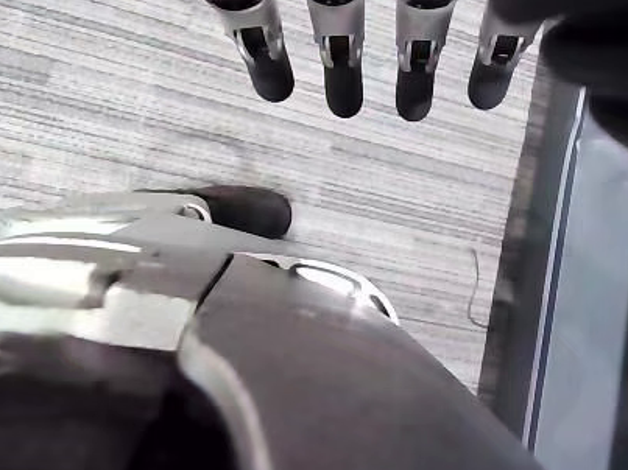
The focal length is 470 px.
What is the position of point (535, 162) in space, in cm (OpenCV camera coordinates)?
(29.9, -9.8, 59.8)

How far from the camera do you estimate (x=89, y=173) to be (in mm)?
573

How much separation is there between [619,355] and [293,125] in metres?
0.456

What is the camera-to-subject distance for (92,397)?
0.228 ft

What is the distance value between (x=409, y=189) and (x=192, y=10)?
330 millimetres

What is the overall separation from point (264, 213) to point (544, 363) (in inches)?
13.83

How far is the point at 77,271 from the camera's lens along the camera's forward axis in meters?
0.111

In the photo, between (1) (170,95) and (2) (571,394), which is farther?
(1) (170,95)

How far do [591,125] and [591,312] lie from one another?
0.205m

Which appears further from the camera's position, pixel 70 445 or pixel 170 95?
pixel 170 95

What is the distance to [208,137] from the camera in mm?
578

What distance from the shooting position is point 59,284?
4.03 inches

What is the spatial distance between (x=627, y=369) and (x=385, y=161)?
1.206 feet

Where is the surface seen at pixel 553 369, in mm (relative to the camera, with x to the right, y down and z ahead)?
(250, 142, 465)

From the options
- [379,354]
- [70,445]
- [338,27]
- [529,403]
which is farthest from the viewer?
[529,403]

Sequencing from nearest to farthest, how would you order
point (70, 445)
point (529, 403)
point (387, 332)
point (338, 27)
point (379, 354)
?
point (70, 445), point (379, 354), point (387, 332), point (338, 27), point (529, 403)

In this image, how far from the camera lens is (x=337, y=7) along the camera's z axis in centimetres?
14.0

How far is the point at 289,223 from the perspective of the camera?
1.916 ft

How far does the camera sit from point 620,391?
0.470m

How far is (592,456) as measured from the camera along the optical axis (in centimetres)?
46.7

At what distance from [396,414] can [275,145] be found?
0.529 m

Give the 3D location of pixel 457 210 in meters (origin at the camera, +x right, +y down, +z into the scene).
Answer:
(0.189, -0.032, 0.603)

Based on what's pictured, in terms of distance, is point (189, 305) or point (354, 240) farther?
point (354, 240)
